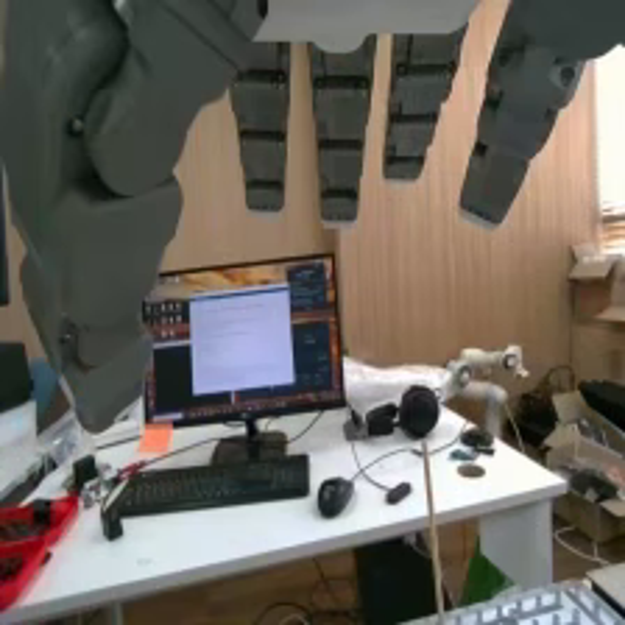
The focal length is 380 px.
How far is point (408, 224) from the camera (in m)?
2.763
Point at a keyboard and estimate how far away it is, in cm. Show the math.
Pixel: (166, 492)
Opposite edges: (117, 496), (308, 475)
Size in pixels = sqrt((308 - 117)^2 + (496 - 475)^2) = 192 px
True size: about 43.8 cm
Distance from the camera = focal length * true size / size in pixels = 380 * 43.8 / 192 = 86.7 cm
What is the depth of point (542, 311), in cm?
302.3
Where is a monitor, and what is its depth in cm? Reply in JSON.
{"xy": [246, 344], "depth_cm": 104.4}
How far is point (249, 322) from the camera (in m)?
1.049
